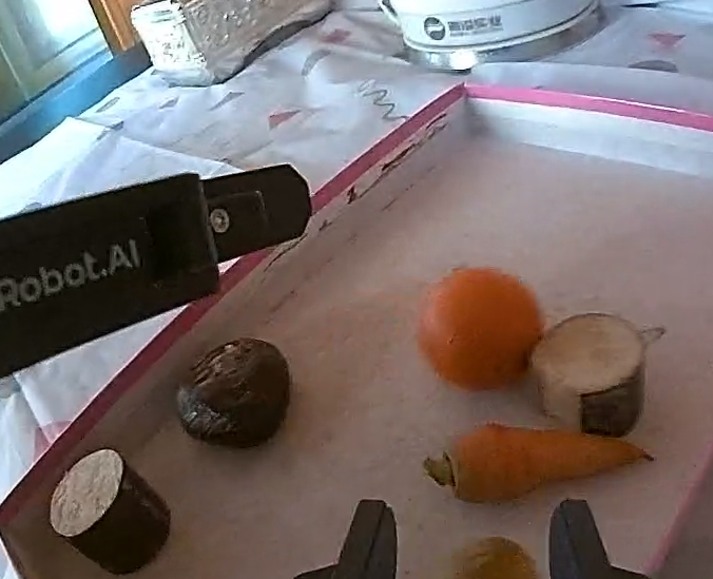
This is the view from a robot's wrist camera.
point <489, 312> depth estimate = 19 cm
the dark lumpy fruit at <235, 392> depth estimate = 21 cm
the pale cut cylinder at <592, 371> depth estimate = 17 cm
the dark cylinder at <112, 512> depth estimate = 18 cm
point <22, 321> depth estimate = 7 cm
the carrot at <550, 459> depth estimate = 17 cm
